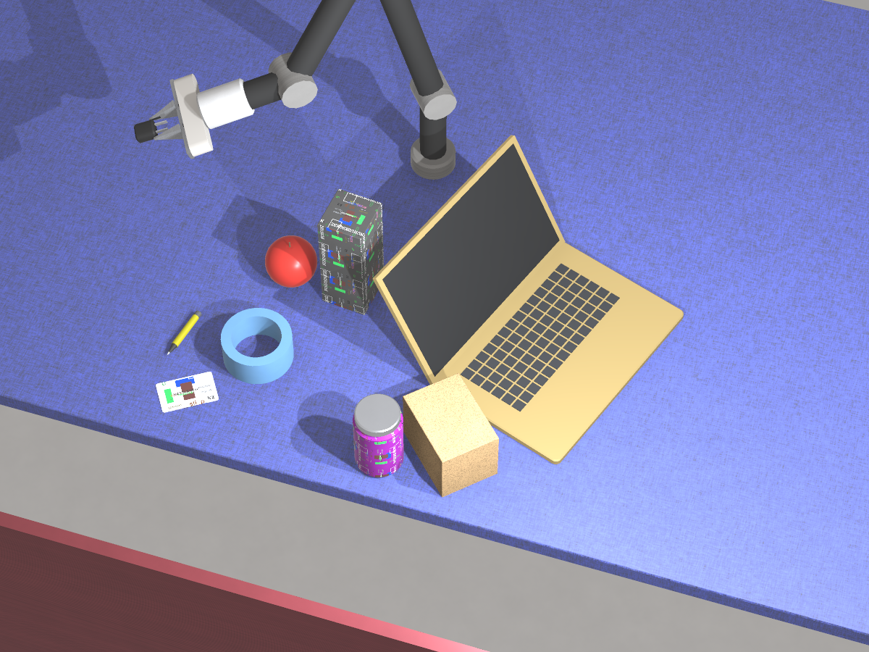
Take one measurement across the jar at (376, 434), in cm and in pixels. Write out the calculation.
True size ≈ 7.0 cm
Opposite edges: (353, 435), (403, 434)
Size in pixels = √((403 − 353)² + (435 − 434)²) = 50 px
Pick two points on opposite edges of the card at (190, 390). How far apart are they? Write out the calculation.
True size ≈ 8.4 cm
Opposite edges: (159, 398), (214, 385)
Size in pixels = √((214 − 159)² + (398 − 385)²) = 57 px
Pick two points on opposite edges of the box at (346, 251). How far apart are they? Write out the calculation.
True size ≈ 10.0 cm
Opposite edges: (319, 252), (382, 250)
Size in pixels = √((382 − 319)² + (252 − 250)²) = 63 px
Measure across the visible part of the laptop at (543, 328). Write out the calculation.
True size ≈ 38.6 cm
Opposite edges: (429, 219), (615, 398)
Size in pixels = √((615 − 429)² + (398 − 219)²) = 258 px
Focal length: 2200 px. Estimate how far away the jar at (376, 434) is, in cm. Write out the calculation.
Distance = focal length × true size ÷ size in pixels = 2200 × 7.0 ÷ 50 = 308.0 cm
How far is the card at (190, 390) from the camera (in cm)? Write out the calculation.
Distance = focal length × true size ÷ size in pixels = 2200 × 8.4 ÷ 57 = 324.2 cm
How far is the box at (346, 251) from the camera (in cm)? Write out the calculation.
Distance = focal length × true size ÷ size in pixels = 2200 × 10.0 ÷ 63 = 349.2 cm
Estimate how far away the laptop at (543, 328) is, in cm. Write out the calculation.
Distance = focal length × true size ÷ size in pixels = 2200 × 38.6 ÷ 258 = 329.1 cm
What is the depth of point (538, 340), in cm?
334.8
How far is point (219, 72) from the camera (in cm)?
368.5
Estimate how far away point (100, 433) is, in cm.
421.8
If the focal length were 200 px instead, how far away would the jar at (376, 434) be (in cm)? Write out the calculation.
Distance = focal length × true size ÷ size in pixels = 200 × 7.0 ÷ 50 = 28.0 cm
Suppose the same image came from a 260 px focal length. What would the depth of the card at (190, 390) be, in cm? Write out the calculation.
Distance = focal length × true size ÷ size in pixels = 260 × 8.4 ÷ 57 = 38.3 cm
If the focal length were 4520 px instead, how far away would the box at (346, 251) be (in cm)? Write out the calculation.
Distance = focal length × true size ÷ size in pixels = 4520 × 10.0 ÷ 63 = 717.5 cm
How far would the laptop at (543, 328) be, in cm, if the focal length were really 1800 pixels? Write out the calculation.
Distance = focal length × true size ÷ size in pixels = 1800 × 38.6 ÷ 258 = 269.3 cm
